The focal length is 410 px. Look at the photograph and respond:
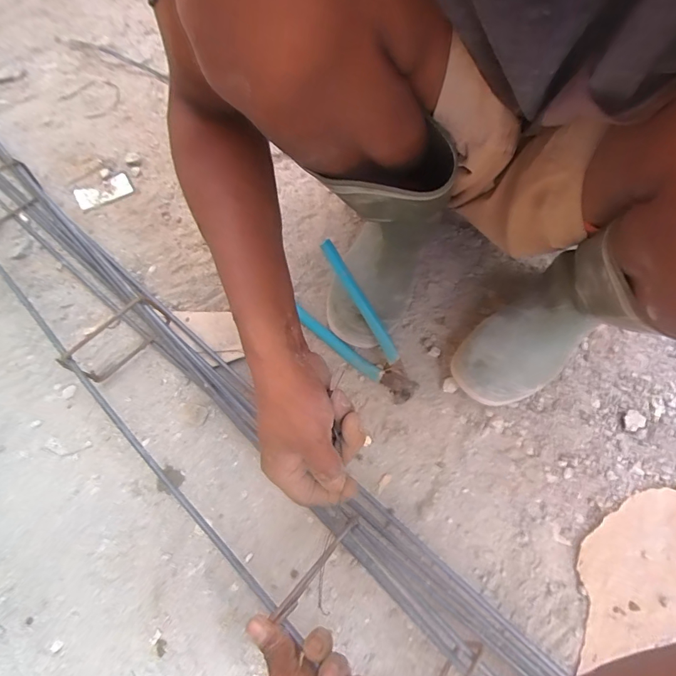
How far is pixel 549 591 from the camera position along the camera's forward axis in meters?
0.417

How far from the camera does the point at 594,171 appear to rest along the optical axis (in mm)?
259

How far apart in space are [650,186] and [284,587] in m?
0.443

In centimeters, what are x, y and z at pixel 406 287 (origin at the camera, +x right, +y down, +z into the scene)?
(8.6, -6.4, 51.1)

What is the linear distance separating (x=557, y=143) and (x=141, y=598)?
534 mm

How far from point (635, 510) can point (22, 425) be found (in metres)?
0.686

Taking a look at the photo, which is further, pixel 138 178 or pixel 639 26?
pixel 138 178

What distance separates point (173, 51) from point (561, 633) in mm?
621

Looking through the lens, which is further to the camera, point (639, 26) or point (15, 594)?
point (15, 594)

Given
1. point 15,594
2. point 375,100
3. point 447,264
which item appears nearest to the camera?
point 375,100

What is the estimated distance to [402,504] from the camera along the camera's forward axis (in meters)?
0.449

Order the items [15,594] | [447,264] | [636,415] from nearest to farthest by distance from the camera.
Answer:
[15,594], [636,415], [447,264]

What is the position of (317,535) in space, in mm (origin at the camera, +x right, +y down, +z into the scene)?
(-22, 211, 437)

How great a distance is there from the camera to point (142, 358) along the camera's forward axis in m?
0.501

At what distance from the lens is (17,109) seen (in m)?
0.655

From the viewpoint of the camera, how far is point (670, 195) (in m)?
0.179

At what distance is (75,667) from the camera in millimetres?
379

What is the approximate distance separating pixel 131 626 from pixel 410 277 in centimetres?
46.9

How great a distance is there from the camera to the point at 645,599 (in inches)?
16.10

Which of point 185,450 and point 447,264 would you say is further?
point 447,264

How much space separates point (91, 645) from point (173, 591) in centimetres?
8.1

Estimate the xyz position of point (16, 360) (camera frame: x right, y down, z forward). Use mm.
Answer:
(-393, 27, 501)

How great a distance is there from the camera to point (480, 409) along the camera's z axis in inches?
19.35
